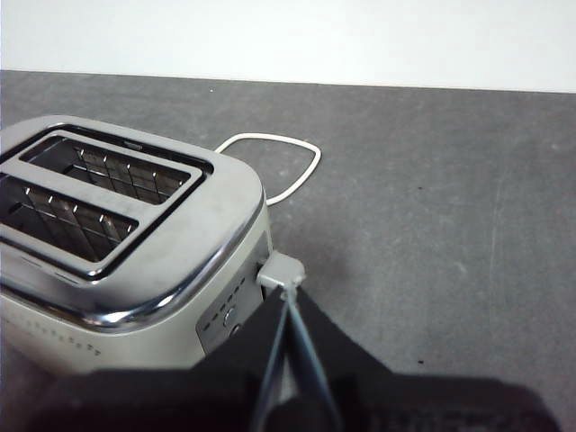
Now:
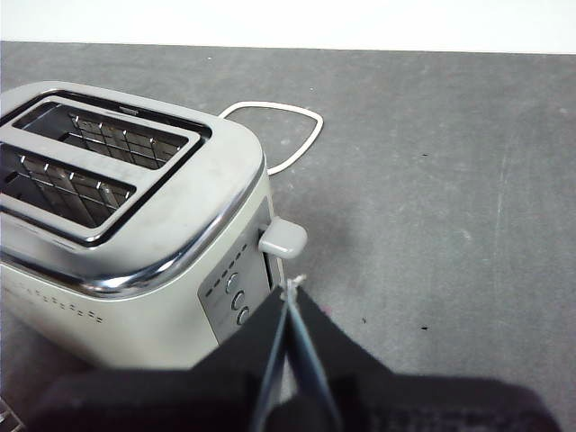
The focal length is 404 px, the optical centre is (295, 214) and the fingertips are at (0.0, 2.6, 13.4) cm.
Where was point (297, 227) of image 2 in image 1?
[294, 260]
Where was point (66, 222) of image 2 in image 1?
[68, 256]
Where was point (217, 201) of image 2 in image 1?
[217, 236]
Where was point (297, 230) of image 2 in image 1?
[294, 264]
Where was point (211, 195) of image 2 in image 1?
[212, 231]
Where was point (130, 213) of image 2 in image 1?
[132, 248]
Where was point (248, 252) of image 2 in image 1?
[247, 286]
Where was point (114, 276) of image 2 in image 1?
[114, 311]
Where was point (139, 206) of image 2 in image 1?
[140, 241]
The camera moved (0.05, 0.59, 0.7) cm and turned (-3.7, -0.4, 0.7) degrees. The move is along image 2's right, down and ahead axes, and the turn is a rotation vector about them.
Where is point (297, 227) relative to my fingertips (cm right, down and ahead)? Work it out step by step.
In image 1: (294, 260)
Lens distortion: small
Without the rotation = (294, 260) rotated by (3.7, 0.4, -0.7) degrees = (297, 234)
Disparity in y = 234 - 227 = 7 px, too small to triangulate
Estimated depth ≈ 28.5 cm
Right of the camera = (x - centre x) × depth / focal length = (297 - 295) × 28.5 / 404 = 0.1 cm
Down from the camera = (y - centre y) × depth / focal length = (227 - 214) × 28.5 / 404 = 0.9 cm
From the fingertips = (right, down, depth) - fingertips = (0.1, 0.9, 28.5) - (0.0, 2.6, 13.4) = (0.1, -1.7, 15.1) cm
Between the fingers? no
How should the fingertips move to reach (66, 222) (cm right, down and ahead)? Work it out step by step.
In image 1: (68, 256)
Lens distortion: small
Without the rotation = (68, 256) rotated by (3.7, 0.4, -0.7) degrees = (73, 232)
Disparity in y = 232 - 222 = 10 px
Pixels from centre = 232 - 214 = 18 px
Depth = (focal length × move down - pixels from centre × move ahead) / disparity = (404 × 0.59 - 18 × 0.7) / 10 = (238.36 - 12.6) / 10 = 225.76 / 10 = 22.6 cm
Right of the camera ≈ -12.7 cm
Down from the camera ≈ 0.5 cm
From the fingertips = (right, down, depth) - fingertips = (-12.7, 0.5, 22.6) - (0.0, 2.6, 13.4) = (-12.7, -2.1, 9.2) cm
Between the fingers? no
